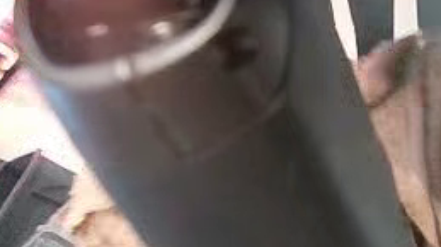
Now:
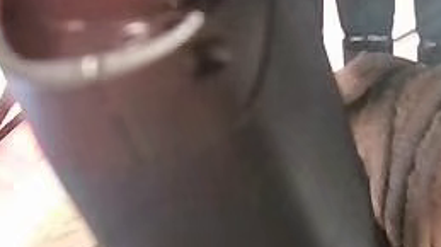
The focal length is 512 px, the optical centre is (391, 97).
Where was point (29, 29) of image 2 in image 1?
on the gripper
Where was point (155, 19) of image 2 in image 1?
moved
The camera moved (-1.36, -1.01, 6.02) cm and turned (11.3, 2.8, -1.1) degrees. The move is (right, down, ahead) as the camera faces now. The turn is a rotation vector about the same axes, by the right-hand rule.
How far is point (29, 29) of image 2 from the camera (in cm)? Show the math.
In image 1: it moves with the camera, so can't triangulate
Depth by eye ~ 6.4 cm
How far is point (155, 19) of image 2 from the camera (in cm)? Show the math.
In image 1: it moved, so can't triangulate
Depth by eye ~ 6.5 cm
